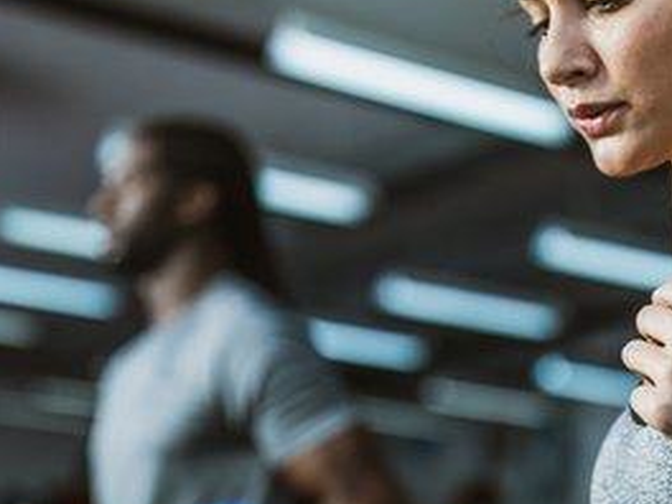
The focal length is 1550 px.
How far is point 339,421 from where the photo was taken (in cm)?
198

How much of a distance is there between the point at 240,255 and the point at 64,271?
349 inches

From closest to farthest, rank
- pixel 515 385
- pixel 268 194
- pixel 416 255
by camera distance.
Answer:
1. pixel 268 194
2. pixel 416 255
3. pixel 515 385

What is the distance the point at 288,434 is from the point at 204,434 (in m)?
0.11

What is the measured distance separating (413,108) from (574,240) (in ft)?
6.88

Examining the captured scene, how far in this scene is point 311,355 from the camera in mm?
2024

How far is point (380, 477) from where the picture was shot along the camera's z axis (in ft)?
6.58

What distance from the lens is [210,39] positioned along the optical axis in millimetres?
5949

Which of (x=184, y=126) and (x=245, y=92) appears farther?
(x=245, y=92)

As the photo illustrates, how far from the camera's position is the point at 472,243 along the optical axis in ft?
33.6

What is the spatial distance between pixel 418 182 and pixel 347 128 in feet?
2.57

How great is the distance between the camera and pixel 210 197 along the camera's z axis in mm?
2241

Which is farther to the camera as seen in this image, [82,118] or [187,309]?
[82,118]

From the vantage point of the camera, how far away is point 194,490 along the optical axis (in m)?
1.95

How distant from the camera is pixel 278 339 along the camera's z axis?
201 centimetres

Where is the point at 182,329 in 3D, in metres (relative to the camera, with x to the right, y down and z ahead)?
(-0.21, 0.10, 2.08)

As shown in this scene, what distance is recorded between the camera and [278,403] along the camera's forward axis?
77.4 inches

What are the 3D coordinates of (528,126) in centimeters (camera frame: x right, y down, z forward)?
(71, -47, 574)

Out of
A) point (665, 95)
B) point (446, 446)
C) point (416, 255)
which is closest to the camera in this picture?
point (665, 95)

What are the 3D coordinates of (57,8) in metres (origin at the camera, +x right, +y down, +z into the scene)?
(-1.07, -0.93, 6.00)

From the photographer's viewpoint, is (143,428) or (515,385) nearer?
(143,428)

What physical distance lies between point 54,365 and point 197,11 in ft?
31.4

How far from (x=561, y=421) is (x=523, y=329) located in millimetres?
3384
